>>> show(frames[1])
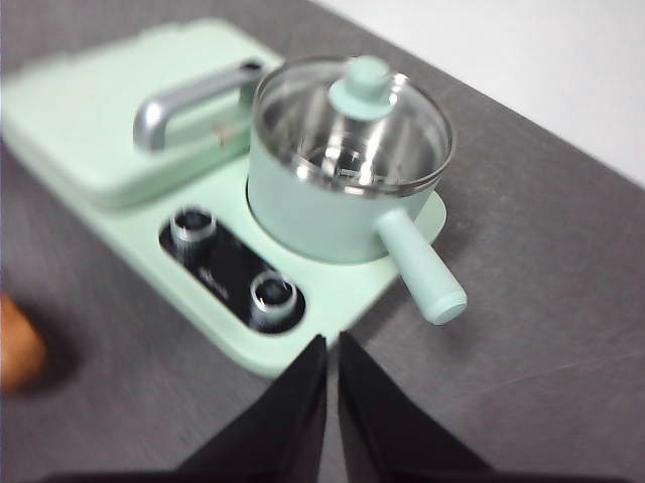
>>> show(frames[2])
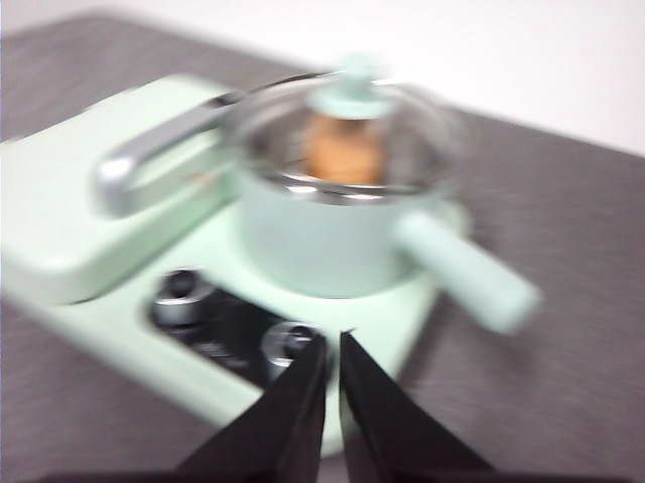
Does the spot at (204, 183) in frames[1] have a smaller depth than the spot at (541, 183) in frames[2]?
Yes
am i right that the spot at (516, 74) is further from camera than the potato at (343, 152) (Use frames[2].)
Yes
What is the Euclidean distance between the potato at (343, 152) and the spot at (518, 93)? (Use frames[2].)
Approximately 44.7 centimetres
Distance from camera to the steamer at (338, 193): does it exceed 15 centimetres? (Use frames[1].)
Yes
